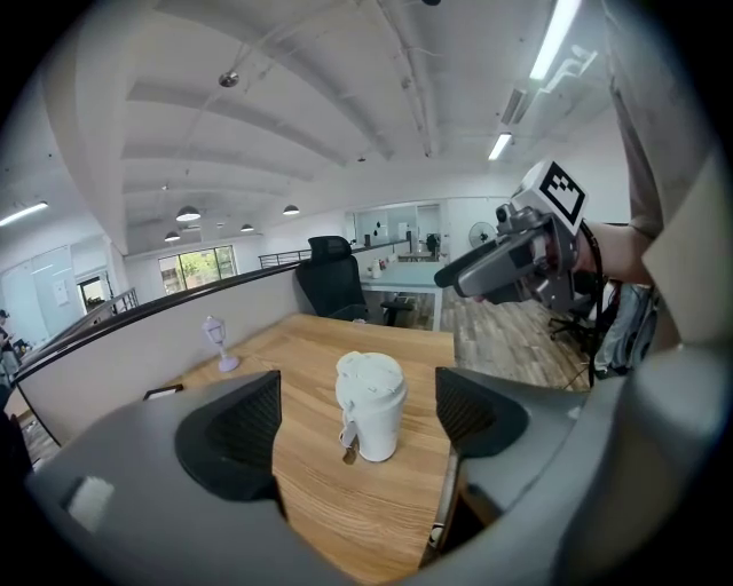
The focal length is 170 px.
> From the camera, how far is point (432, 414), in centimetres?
Approx. 30.2 centimetres
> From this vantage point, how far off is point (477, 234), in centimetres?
Approx. 410.6 centimetres
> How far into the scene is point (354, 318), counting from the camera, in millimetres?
Approx. 1137 millimetres
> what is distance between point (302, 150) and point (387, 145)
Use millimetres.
Approx. 2196 millimetres
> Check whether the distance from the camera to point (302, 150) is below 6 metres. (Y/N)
Y
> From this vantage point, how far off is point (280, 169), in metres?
Approx. 4.135 metres
